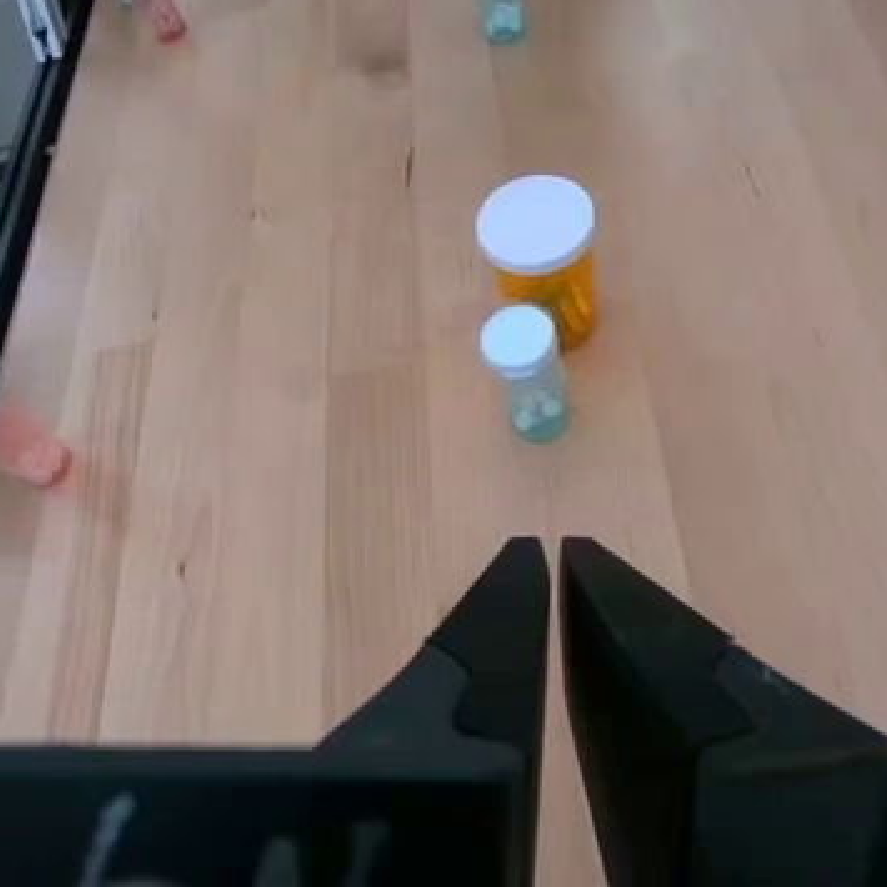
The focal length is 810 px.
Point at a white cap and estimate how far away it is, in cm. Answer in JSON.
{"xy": [535, 216], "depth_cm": 30.8}
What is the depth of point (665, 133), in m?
0.40
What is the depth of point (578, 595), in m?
0.09
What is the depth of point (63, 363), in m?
0.42
